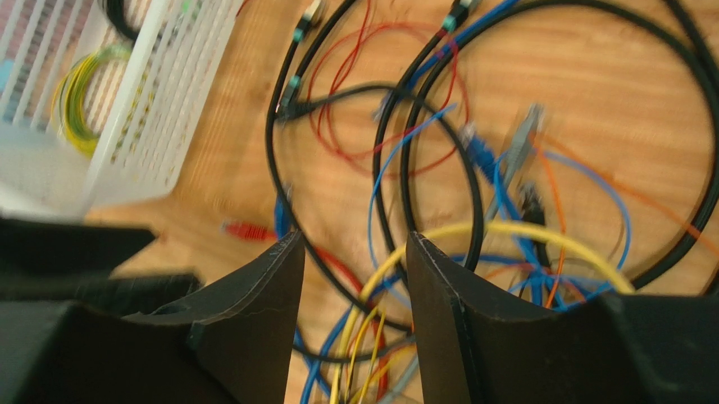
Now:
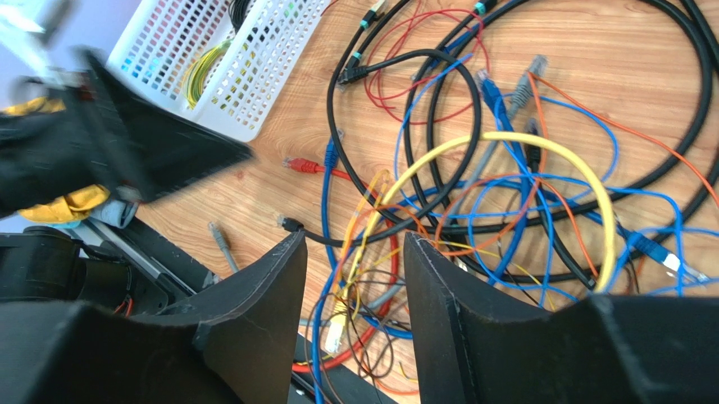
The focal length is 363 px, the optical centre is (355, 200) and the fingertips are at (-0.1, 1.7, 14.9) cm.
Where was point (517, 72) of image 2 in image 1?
[502, 111]
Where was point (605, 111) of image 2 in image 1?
[609, 170]
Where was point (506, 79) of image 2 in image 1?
[490, 120]
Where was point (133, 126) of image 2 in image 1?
out of view
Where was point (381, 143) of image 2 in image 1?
[343, 202]
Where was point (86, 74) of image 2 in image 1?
out of view
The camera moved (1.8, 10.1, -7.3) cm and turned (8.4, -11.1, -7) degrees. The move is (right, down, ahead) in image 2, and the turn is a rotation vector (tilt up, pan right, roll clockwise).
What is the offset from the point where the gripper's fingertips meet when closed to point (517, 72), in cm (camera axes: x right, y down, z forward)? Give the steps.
Match in image 1: (502, 111)
Lens distortion: small
Corrected for the turn = (502, 111) rotated by (-8.4, 11.1, 7) degrees = (595, 184)
Disparity in y = 184 - 72 = 112 px
Pixels from centre = 184 - 200 = -16 px
Depth = (focal length · move down - pixels from centre · move ahead) / disparity = (363 · 10.1 - (-16) · (-7.3)) / 112 = (3666.3 - 116.8) / 112 = 3549.5 / 112 = 31.7 cm
Right of the camera ≈ 14.3 cm
Down from the camera ≈ -11.3 cm
From the fingertips = (right, down, depth) - fingertips = (14.3, -11.3, 31.7) - (-0.1, 1.7, 14.9) = (14.4, -13.0, 16.8) cm
If I closed now, would that point be between the fingertips? no
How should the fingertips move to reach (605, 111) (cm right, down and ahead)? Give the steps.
Match in image 1: (609, 170)
Lens distortion: small
Corrected for the turn = (609, 170) rotated by (-8.4, 11.1, 7) degrees = (732, 265)
Disparity in y = 265 - 111 = 154 px
Pixels from centre = 265 - 200 = 65 px
Depth = (focal length · move down - pixels from centre · move ahead) / disparity = (363 · 10.1 - 65 · (-7.3)) / 154 = (3666.3 - (-474.5)) / 154 = 4140.8 / 154 = 26.9 cm
Right of the camera ≈ 18.8 cm
Down from the camera ≈ -6.7 cm
From the fingertips = (right, down, depth) - fingertips = (18.8, -6.7, 26.9) - (-0.1, 1.7, 14.9) = (18.9, -8.4, 12.0) cm
If I closed now, would that point be between the fingertips? no
